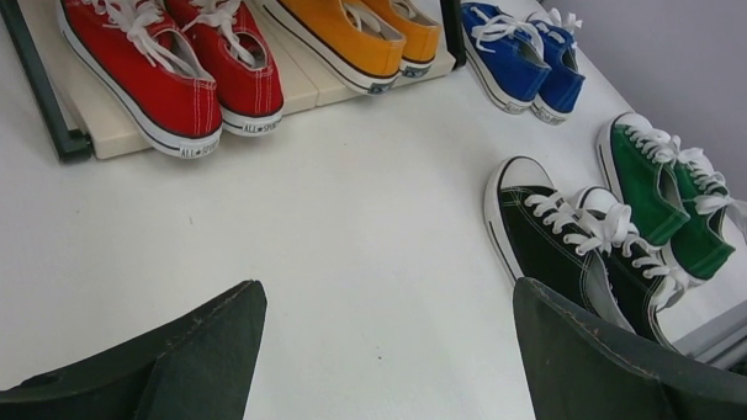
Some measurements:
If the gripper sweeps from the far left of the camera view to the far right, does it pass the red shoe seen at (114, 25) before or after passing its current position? before
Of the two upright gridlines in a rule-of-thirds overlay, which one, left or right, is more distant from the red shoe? right
